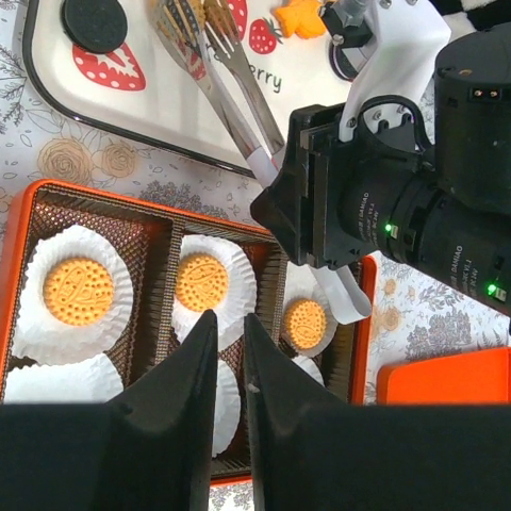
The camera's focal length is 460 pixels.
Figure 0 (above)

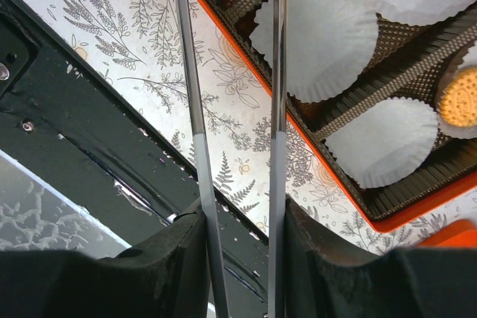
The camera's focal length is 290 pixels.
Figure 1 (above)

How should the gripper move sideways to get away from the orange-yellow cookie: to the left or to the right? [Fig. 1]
left
